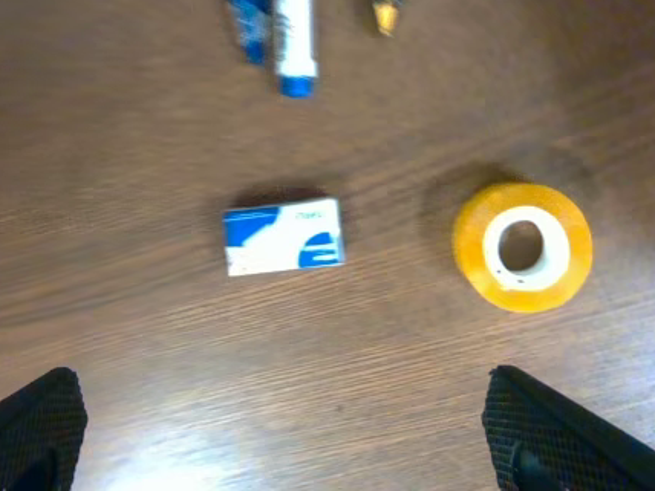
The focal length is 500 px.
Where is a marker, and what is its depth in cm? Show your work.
Location: (294, 2)
Endpoints: (276, 19), (313, 18)
Apparent size = sqrt((313 - 276)^2 + (19 - 18)^2) = 37 px
Actual size ≈ 1.6 cm
Distance from the camera = focal length * actual size / apparent size = 500 * 1.6 / 37 = 21.6 cm
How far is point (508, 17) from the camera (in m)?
0.223
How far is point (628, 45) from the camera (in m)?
0.217
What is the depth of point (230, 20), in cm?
24.1
